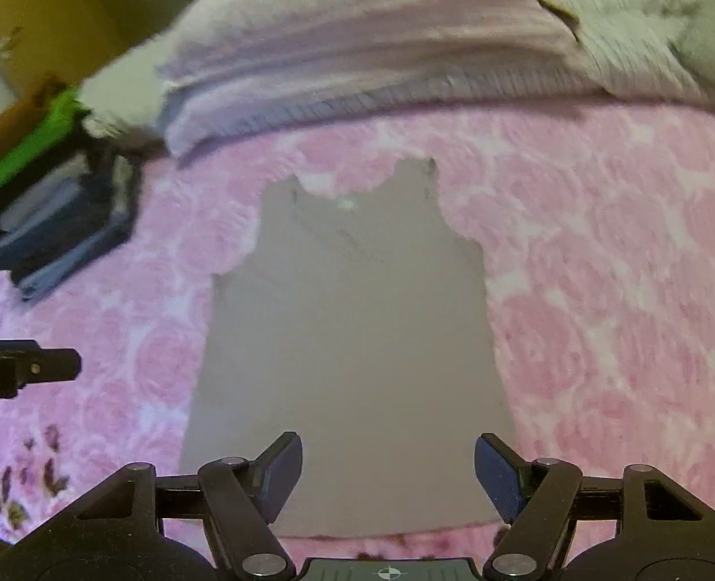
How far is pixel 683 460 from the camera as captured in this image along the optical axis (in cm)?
30.5

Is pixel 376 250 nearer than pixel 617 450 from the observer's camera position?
No

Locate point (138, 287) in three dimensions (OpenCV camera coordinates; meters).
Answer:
(-0.353, -0.012, 0.623)

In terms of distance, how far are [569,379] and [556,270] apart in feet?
0.450

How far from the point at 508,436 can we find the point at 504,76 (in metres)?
0.548

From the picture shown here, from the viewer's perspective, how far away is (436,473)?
0.371 metres

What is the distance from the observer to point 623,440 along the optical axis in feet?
1.108

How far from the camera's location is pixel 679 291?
40.2cm

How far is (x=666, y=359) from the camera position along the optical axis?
0.366 meters

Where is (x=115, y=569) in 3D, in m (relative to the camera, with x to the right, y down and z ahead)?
(-0.038, 0.040, 0.046)

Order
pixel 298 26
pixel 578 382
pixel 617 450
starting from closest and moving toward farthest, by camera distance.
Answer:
pixel 617 450 < pixel 578 382 < pixel 298 26

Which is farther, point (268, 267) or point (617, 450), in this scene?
point (268, 267)

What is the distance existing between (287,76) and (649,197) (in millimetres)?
596

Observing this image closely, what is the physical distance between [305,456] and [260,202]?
1.317ft

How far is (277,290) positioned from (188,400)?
0.180 m

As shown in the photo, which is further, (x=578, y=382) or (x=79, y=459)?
(x=79, y=459)

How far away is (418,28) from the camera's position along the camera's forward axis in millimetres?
558

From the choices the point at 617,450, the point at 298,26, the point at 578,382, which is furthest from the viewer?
the point at 298,26

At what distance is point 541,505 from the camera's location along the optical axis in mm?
67

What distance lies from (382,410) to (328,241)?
0.813 ft

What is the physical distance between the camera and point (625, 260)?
17.47 inches

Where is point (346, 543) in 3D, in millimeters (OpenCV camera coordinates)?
(-14, 239, 352)

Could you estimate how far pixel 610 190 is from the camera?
0.503 meters
